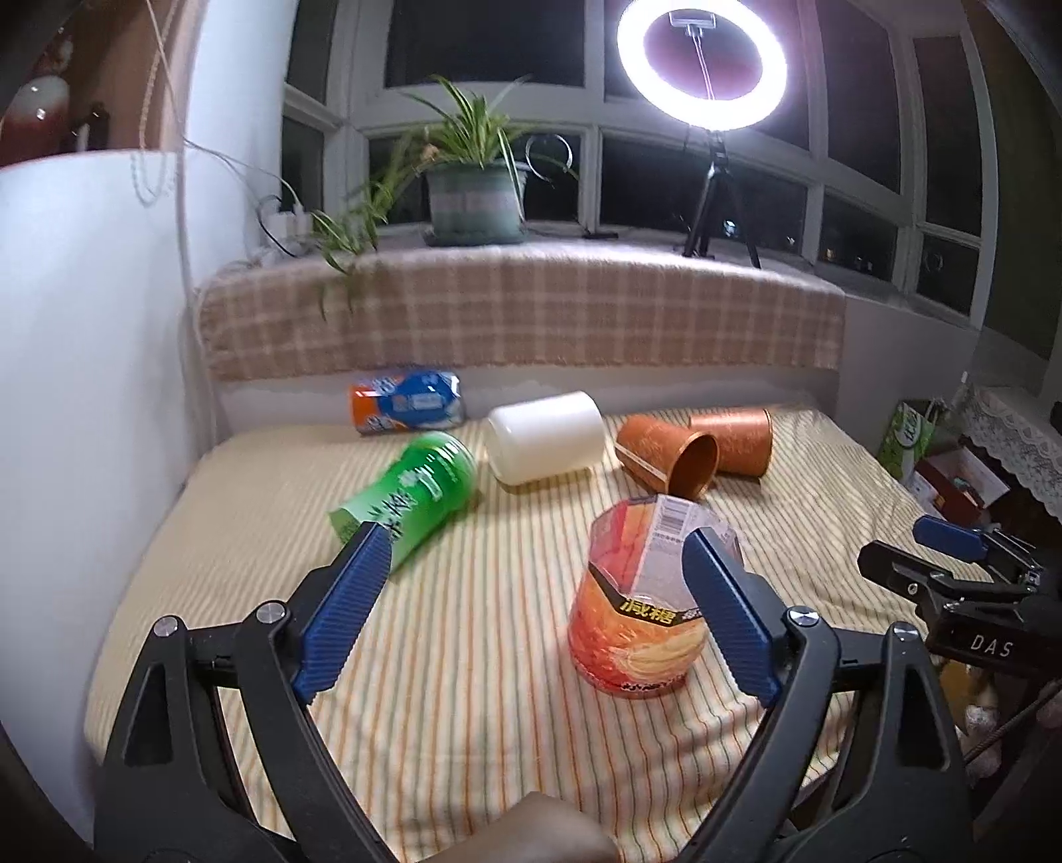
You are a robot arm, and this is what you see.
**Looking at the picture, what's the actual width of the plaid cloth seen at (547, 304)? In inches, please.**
5.6 inches

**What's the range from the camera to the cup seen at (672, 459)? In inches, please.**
12.8 inches

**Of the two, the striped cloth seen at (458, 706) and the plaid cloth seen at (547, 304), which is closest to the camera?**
the striped cloth

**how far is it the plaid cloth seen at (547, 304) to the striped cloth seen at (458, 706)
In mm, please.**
402 millimeters

